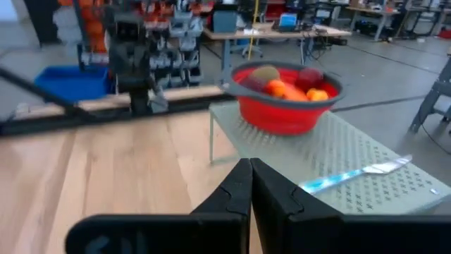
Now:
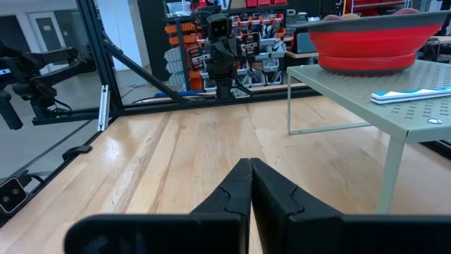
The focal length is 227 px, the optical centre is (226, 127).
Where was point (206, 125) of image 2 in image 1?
[122, 152]
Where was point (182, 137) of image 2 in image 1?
[94, 174]
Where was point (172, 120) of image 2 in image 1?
[77, 144]
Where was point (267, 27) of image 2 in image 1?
[182, 1]
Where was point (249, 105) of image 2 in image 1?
[169, 119]
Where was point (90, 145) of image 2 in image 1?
out of view
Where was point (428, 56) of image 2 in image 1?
[319, 45]
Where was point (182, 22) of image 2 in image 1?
out of view
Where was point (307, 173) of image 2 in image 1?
hidden
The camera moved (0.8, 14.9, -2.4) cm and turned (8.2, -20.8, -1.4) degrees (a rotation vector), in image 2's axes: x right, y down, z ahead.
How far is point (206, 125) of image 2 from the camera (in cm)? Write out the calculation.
Same point in image 1: (122, 152)
Lens distortion: small
Corrected for the turn = (122, 152) rotated by (-8.2, 20.8, 1.4) degrees = (209, 181)
Parallax in y = 181 - 125 = 56 px
Pixels from centre = 181 - 127 = 54 px
Depth = (focal length * move down - pixels from centre * move ahead) / parallax = (227 * 14.9 - 54 * (-2.4)) / 56 = (3382.3 - (-129.6)) / 56 = 3511.9 / 56 = 62.7 cm
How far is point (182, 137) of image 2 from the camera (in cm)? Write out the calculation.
Same point in image 1: (94, 174)
Lens distortion: small
Corrected for the turn = (94, 174) rotated by (-8.2, 20.8, 1.4) degrees = (185, 199)
Parallax in y = 199 - 137 = 62 px
Pixels from centre = 199 - 127 = 72 px
Depth = (focal length * move down - pixels from centre * move ahead) / parallax = (227 * 14.9 - 72 * (-2.4)) / 62 = (3382.3 - (-172.8)) / 62 = 3555.1 / 62 = 57.3 cm
